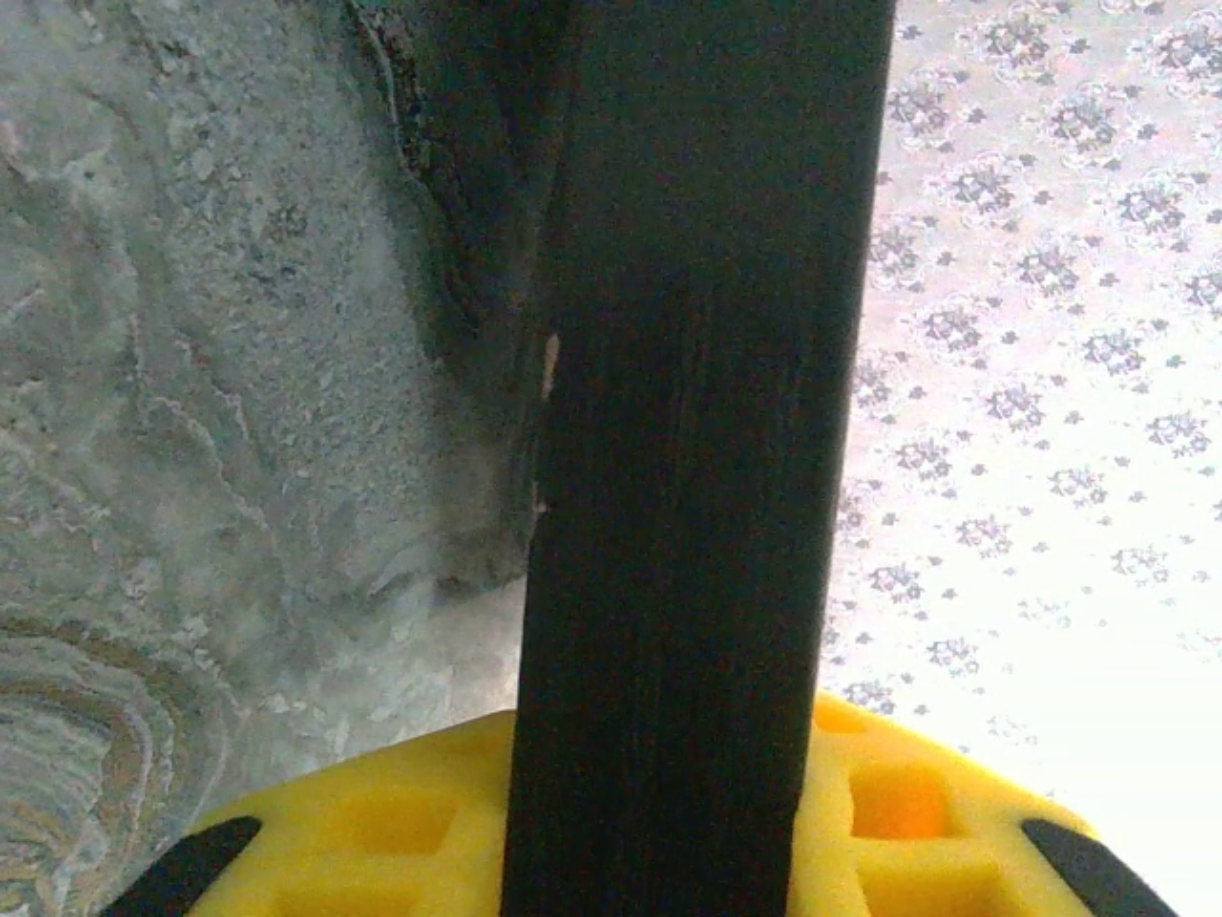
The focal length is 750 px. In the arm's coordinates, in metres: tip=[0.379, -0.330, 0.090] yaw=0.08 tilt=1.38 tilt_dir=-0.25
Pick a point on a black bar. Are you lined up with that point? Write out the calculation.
Black bar: at (701, 258)
Spot straight below the gripper: (130, 639)
Gap right in the picture ≈ 0.011 m
Gap up in the picture ≈ 0.061 m
Picture right, in the arm's axes = (cos(yaw), sin(yaw)) = (cos(0.08), sin(0.08)) = (0.997, 0.080)
Picture up, in the arm's axes = (-sin(yaw), cos(yaw)) = (-0.080, 0.997)
Move = gap right · picture right + gap up · picture up = 0.011 · (0.997, 0.080) + 0.061 · (-0.080, 0.997) = (0.006, 0.062) m
Target = tip + move = (0.379, -0.330) + (0.006, 0.062) = (0.385, -0.268) m
Distance to move = √(0.006² + 0.062²) = 0.062 m
Lined up (within 0.02 m)? 0.062 ≥ 0.02, so no
